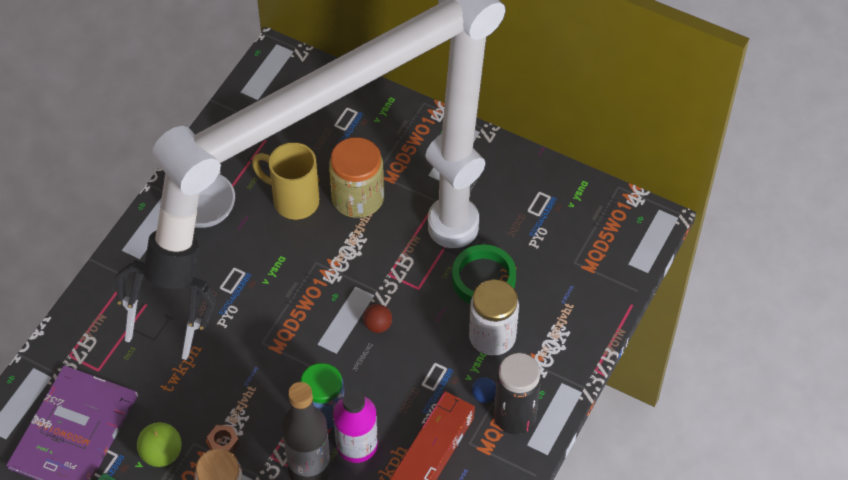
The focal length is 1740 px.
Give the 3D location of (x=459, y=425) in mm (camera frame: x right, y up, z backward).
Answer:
(50, -261, -2441)

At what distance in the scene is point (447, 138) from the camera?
8.027 feet

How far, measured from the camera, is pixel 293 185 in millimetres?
2597

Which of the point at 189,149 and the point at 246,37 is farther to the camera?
the point at 246,37

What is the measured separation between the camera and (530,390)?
2.374 metres

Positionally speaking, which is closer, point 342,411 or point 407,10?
point 342,411

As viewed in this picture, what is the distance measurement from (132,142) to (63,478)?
124.8 cm

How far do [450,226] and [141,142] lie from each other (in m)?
1.130

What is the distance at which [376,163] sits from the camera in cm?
259.7

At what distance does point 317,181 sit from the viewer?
2647 mm

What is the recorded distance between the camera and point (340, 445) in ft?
7.959

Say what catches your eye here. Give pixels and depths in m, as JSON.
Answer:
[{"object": "bottle", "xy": [355, 427], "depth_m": 2.369}, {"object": "nut", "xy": [221, 433], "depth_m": 2.465}]

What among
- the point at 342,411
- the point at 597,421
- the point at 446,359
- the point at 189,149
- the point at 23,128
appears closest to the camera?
the point at 189,149

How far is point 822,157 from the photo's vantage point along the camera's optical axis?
3.535 metres

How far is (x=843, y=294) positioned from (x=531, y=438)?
1.119m

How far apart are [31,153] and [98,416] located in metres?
1.189

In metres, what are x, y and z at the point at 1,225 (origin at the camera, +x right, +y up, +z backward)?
(-0.837, 0.029, -3.440)

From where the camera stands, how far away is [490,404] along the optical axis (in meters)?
2.502
